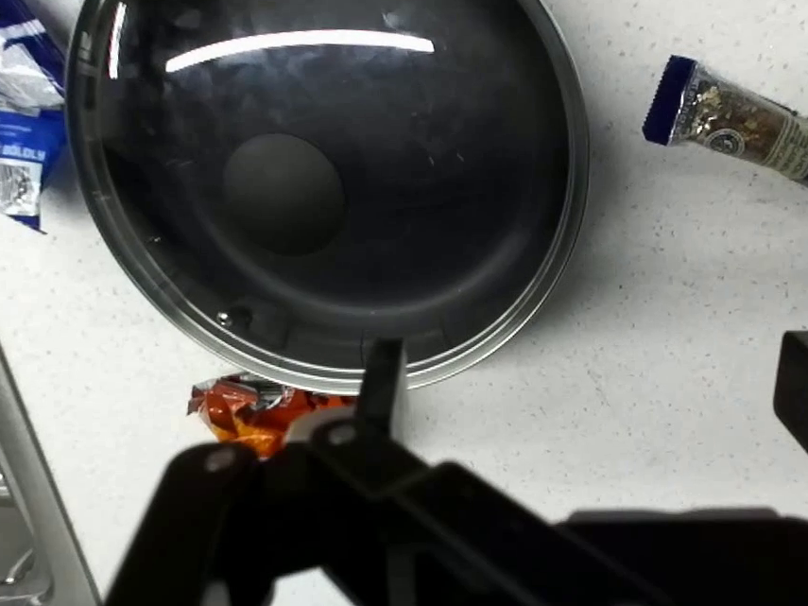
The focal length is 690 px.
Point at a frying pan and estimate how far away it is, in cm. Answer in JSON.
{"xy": [328, 113], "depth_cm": 39.6}
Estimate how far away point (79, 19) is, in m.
0.345
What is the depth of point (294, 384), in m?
0.417
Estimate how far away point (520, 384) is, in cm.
47.4
